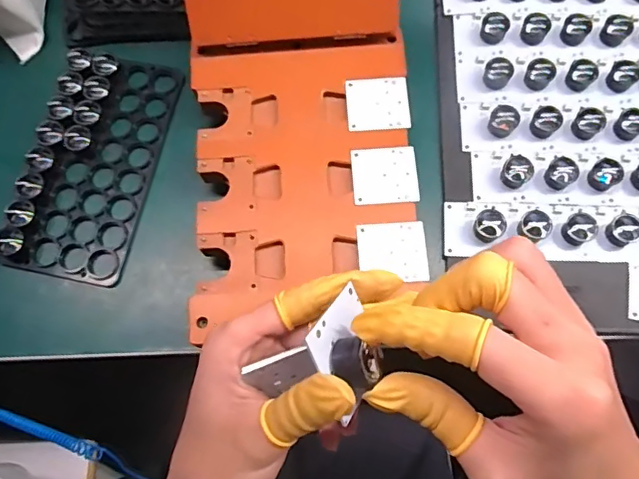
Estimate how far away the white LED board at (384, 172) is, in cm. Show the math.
Opposite edges: (351, 175), (417, 175)
Actual size: about 4.9 cm
Size in pixels = 417 - 351 = 66 px
Focal length: about 520 px
Distance = focal length * actual size / size in pixels = 520 * 4.9 / 66 = 38.6 cm
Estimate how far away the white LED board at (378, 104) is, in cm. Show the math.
Opposite edges: (345, 105), (409, 105)
Actual size: about 4.9 cm
Size in pixels = 409 - 345 = 64 px
Distance = focal length * actual size / size in pixels = 520 * 4.9 / 64 = 39.8 cm
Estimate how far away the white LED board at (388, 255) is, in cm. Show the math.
Opposite edges: (357, 251), (427, 251)
Actual size: about 5.0 cm
Size in pixels = 427 - 357 = 70 px
Distance = focal length * actual size / size in pixels = 520 * 5.0 / 70 = 37.1 cm
